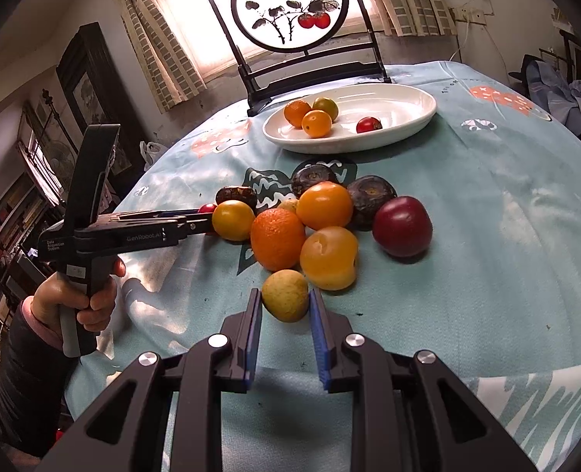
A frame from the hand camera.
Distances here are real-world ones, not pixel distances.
- range the spot at (291, 301) to the spot at (195, 196): 26.5 cm
- the spot at (218, 248) depth from viewpoint: 21.8 cm
- the spot at (195, 196) depth value: 32.0 cm
- estimated 3D distance, the spot at (326, 179) to the spot at (190, 207): 19.3 cm
- the spot at (177, 254) distance from lens: 23.6 cm
- the spot at (291, 301) range from camera: 11.3 cm
